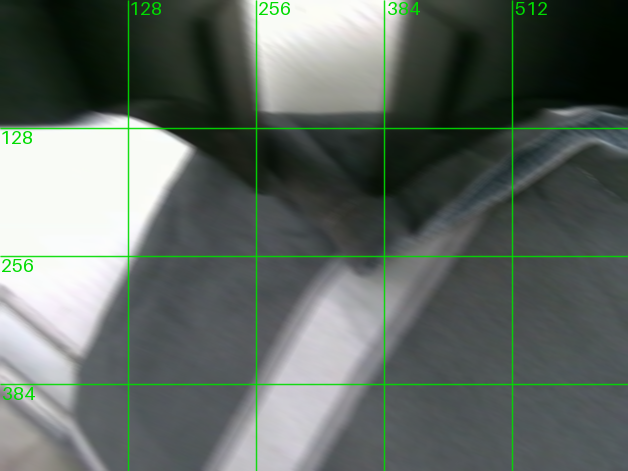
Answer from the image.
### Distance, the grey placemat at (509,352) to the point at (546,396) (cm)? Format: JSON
{"value_cm": 2.2}

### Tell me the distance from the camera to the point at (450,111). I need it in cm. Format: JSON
{"value_cm": 7.4}

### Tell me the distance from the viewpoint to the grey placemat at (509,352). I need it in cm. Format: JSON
{"value_cm": 15.0}

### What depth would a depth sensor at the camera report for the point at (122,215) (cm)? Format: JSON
{"value_cm": 15.6}

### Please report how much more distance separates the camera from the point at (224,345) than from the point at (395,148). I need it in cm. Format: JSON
{"value_cm": 4.1}

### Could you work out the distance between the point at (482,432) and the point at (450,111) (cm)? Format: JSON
{"value_cm": 13.5}

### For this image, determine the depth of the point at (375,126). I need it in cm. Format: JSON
{"value_cm": 14.6}

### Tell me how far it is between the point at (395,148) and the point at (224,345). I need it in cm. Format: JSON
{"value_cm": 10.3}

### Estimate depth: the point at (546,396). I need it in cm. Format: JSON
{"value_cm": 14.9}

